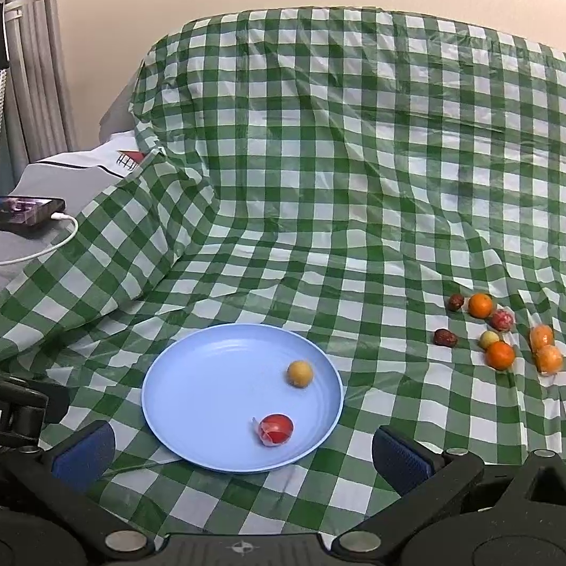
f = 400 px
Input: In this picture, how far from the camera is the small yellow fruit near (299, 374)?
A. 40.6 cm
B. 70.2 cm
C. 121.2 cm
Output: A.
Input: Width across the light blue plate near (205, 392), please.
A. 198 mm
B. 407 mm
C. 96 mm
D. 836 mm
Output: A.
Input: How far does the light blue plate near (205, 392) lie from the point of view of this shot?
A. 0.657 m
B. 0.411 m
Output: B.
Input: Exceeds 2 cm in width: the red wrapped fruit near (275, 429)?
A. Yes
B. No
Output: A.
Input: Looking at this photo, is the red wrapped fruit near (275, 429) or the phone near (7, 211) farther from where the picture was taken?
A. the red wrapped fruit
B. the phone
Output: B.
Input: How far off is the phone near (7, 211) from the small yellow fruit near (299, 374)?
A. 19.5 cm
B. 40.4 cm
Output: B.
